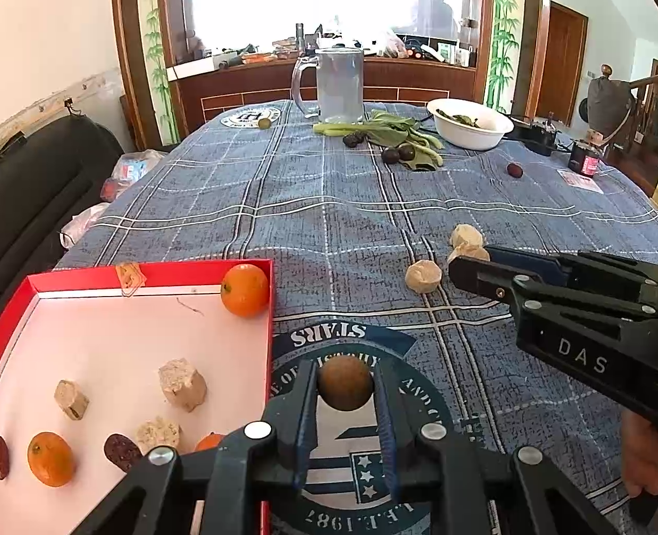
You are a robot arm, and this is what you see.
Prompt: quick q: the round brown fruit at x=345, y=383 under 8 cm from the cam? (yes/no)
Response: no

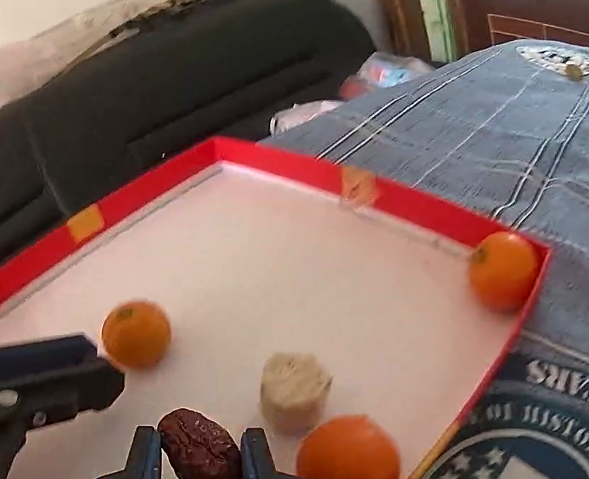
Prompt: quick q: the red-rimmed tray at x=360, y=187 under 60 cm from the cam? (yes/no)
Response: yes

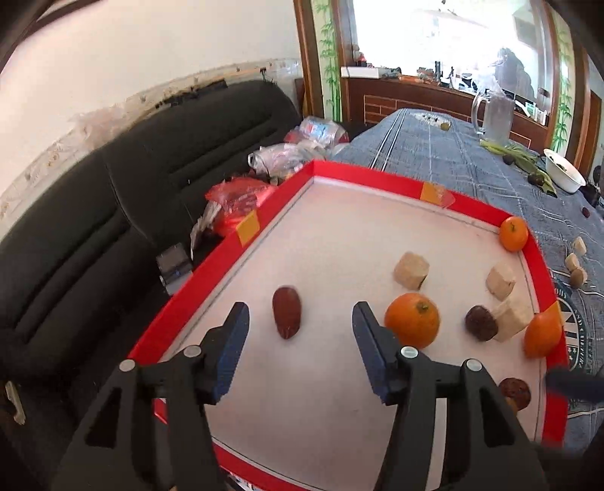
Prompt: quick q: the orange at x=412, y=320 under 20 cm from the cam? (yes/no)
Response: yes

